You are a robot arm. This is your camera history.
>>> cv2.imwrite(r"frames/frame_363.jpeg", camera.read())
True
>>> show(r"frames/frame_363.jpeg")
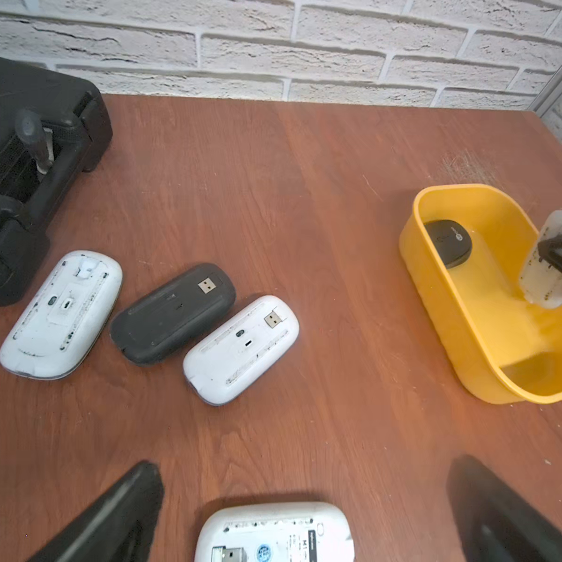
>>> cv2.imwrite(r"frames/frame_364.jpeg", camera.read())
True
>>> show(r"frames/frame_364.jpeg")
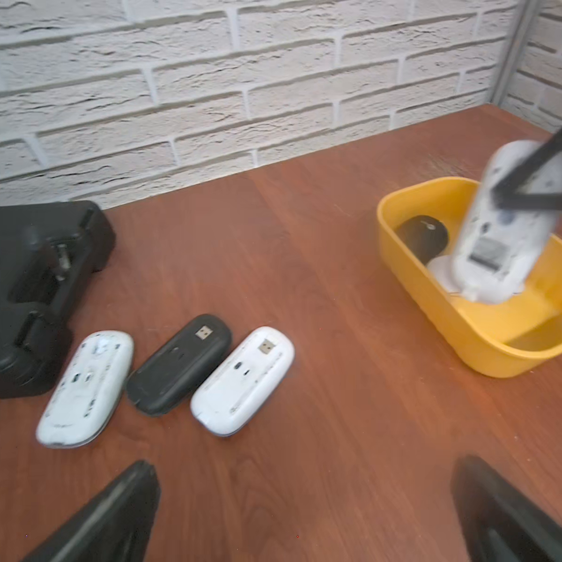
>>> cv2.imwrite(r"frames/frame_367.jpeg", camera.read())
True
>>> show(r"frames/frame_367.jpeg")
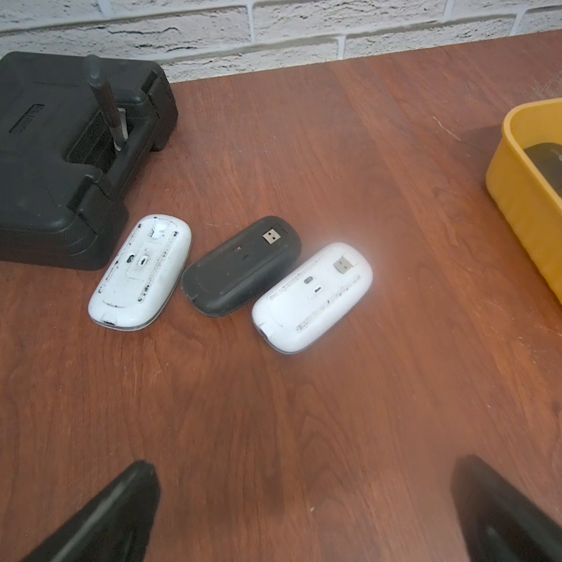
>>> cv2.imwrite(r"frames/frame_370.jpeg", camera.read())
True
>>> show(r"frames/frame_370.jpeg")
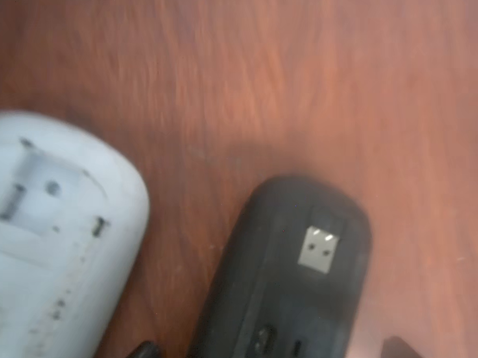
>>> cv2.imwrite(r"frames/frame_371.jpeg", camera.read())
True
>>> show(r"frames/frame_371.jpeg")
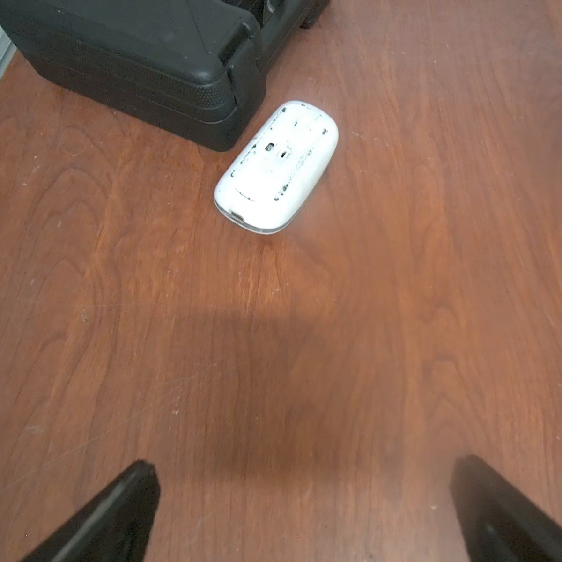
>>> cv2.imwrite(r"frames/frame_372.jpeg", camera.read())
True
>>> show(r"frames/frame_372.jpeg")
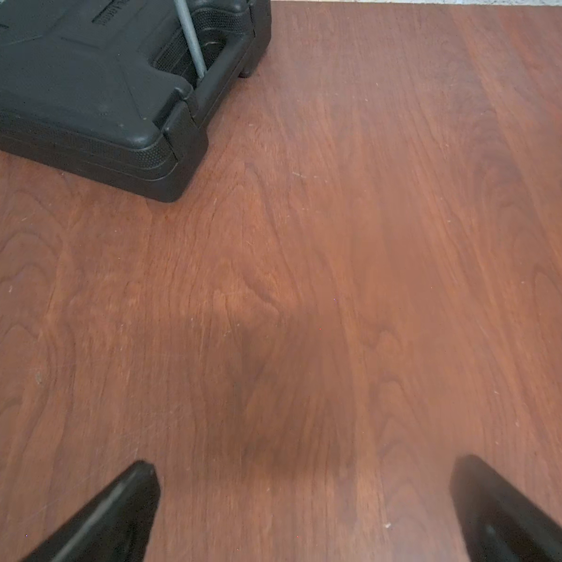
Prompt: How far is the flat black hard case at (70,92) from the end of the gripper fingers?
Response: 10.8 inches

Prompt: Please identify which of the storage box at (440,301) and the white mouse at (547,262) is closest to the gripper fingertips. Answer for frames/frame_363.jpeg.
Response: The storage box

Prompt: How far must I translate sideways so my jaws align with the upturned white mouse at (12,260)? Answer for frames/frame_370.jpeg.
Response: Left: 2.8 inches

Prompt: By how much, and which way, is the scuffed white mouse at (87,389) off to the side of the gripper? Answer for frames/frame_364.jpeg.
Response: Left: 8.2 inches

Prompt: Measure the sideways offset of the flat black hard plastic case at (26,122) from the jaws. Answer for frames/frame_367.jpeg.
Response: Left: 10.5 inches

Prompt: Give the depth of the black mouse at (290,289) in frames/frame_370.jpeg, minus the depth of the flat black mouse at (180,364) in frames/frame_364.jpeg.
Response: -8.6 inches

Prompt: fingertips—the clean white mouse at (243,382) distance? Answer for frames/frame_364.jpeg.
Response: 8.4 inches

